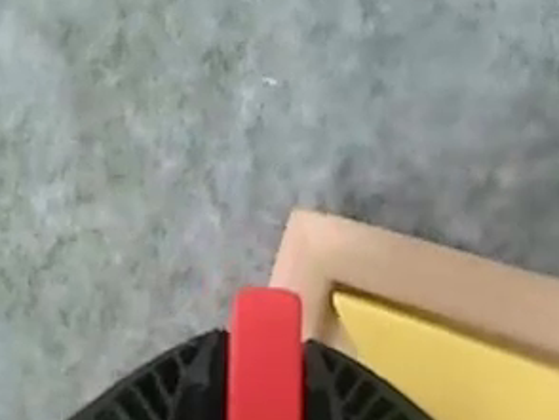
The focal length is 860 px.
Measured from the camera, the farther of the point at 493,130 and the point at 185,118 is the point at 185,118.
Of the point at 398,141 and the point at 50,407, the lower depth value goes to the point at 398,141.
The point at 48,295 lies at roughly 8 inches from the camera.
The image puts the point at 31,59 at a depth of 8 inches.
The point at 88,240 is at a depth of 8 inches.
